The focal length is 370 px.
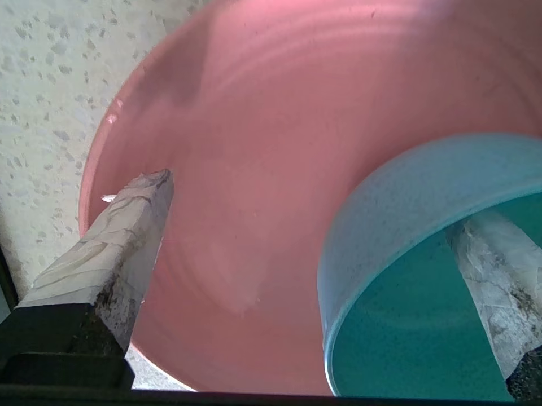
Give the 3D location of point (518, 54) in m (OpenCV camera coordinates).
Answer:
(0.082, -0.049, 0.121)

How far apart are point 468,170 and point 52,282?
4.23 inches

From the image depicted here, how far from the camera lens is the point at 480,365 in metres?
0.153

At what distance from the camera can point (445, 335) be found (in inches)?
6.43

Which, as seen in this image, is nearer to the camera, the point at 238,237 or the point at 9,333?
the point at 9,333

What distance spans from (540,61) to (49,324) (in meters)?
0.158

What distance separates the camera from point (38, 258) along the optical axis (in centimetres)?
17.2

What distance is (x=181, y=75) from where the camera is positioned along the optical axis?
11.6cm

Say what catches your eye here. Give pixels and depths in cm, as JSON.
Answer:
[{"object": "small deep teal bowl", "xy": [453, 185], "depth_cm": 9.7}, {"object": "wide round matte pink plate", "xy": [262, 141], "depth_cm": 13.8}]

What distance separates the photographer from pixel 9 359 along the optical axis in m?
0.064

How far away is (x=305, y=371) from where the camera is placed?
0.626ft

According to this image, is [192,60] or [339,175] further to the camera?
[339,175]

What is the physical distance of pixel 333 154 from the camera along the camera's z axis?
0.467ft

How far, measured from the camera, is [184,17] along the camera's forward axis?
0.121 m

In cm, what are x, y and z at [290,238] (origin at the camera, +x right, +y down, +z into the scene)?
(0.9, 1.6, 16.1)

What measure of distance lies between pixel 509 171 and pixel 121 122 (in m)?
0.113

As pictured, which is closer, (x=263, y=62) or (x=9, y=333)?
(x=9, y=333)

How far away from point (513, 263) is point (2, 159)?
0.588 ft
